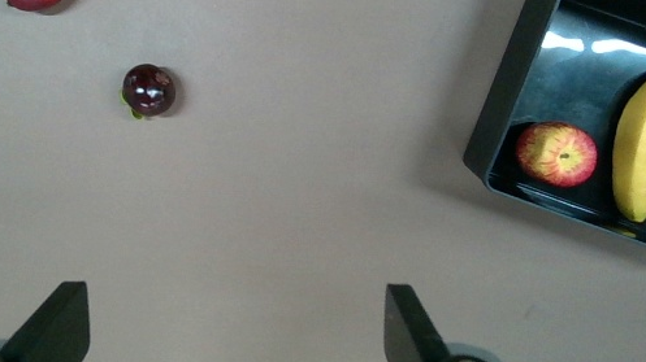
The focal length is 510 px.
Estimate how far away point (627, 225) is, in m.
0.592
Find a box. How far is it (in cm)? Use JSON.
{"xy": [524, 74], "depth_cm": 49.8}
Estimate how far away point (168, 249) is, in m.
0.634
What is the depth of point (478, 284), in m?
0.616
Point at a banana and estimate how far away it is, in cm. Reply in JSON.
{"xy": [644, 147], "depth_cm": 54.5}
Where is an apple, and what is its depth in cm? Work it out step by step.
Pixel: (556, 155)
Edge pixels: (546, 183), (567, 123)
Span in pixels = √((567 − 546)² + (183 − 123)²) = 64 px
True span ≈ 6.8 cm
Depth = focal length × true span ÷ span in pixels = 510 × 6.8 ÷ 64 = 54.2 cm
